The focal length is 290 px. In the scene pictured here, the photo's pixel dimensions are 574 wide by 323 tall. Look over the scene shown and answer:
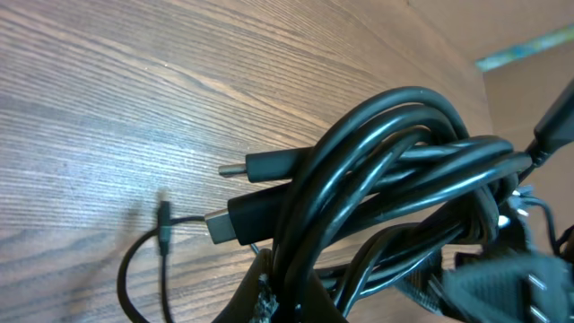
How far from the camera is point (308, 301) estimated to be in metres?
0.06

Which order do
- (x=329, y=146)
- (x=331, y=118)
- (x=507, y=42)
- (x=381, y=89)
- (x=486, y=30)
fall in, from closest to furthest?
1. (x=329, y=146)
2. (x=331, y=118)
3. (x=381, y=89)
4. (x=486, y=30)
5. (x=507, y=42)

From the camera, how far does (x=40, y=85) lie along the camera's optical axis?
219 mm

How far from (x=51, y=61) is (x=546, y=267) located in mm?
389

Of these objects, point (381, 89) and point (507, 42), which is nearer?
point (381, 89)

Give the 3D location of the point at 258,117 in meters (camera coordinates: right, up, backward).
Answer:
(-0.034, 0.052, -0.341)

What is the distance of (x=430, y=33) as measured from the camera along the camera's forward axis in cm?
71.5

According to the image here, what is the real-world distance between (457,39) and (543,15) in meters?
0.18

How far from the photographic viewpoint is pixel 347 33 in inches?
19.21

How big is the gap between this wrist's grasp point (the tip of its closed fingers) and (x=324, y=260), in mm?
282

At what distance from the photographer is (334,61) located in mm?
452

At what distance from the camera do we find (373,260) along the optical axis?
0.392 feet

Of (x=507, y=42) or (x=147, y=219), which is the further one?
(x=507, y=42)

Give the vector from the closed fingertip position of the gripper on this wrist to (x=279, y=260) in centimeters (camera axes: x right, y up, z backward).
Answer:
(-0.1, 0.8, 1.9)

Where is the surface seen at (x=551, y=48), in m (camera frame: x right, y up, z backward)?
(0.729, 0.315, -0.800)

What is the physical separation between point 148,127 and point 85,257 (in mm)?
115

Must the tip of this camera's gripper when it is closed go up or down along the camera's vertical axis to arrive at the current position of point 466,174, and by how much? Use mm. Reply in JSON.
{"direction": "up", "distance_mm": 30}

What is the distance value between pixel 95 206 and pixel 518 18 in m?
0.96

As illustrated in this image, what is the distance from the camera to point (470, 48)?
32.77 inches

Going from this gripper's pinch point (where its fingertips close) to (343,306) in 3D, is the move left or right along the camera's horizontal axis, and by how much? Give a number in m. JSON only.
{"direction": "right", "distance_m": 0.022}

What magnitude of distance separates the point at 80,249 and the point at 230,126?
17.1cm

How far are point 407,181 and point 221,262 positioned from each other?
23.6 cm

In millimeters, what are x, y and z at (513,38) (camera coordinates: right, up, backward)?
(617, 338, -788)

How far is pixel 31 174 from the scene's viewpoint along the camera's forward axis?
0.21m

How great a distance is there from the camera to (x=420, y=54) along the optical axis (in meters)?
0.65

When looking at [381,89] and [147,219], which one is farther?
[381,89]

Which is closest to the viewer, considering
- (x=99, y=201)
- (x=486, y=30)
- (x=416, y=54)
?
(x=99, y=201)
